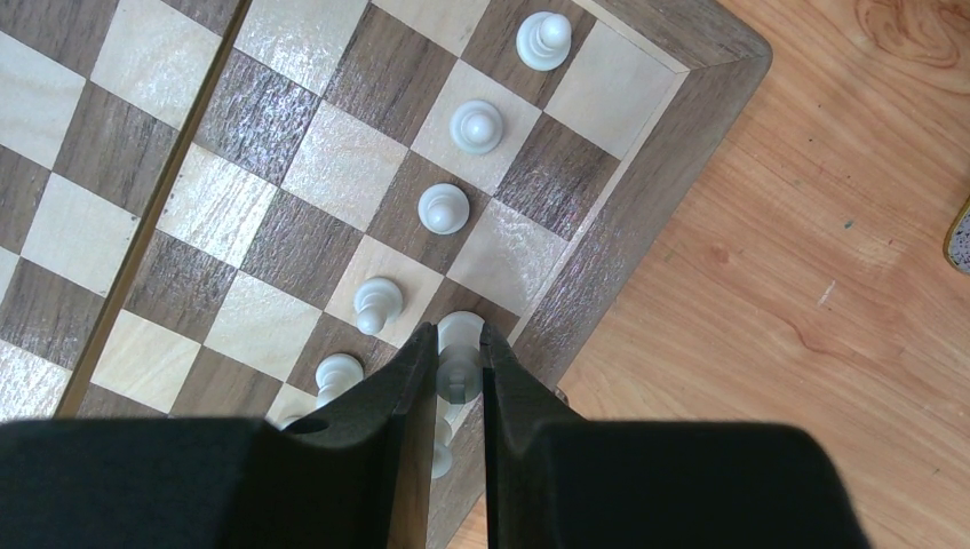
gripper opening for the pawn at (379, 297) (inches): 0.7
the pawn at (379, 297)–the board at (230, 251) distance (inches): 2.0
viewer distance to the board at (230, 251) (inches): 6.2
